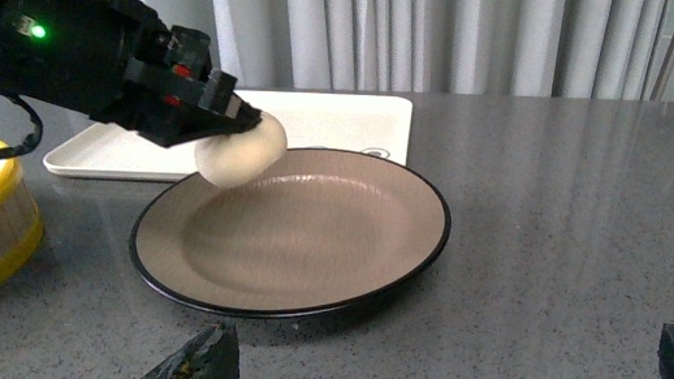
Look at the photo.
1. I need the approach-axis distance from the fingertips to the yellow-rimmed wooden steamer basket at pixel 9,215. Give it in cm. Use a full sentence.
Moving straight along its axis, the tool tip reaches the level of the yellow-rimmed wooden steamer basket at pixel 9,215 after 25.3cm.
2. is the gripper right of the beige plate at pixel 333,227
yes
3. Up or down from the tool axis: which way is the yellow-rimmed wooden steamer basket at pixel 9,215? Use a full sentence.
In gripper coordinates, pointing straight at the yellow-rimmed wooden steamer basket at pixel 9,215 requires the gripper to move down.
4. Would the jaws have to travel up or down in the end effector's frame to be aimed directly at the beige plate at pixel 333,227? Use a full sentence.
For pointing at the beige plate at pixel 333,227, the required vertical shift in the gripper's own frame is down.
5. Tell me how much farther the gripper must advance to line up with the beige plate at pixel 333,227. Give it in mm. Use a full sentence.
The forward offset of the beige plate at pixel 333,227 from the gripper's fingertips along the approach axis is 269mm.
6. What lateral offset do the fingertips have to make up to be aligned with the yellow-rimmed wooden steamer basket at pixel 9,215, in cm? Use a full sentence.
The horizontal offset in the image from the tool tip to the yellow-rimmed wooden steamer basket at pixel 9,215 is 29.4cm left.
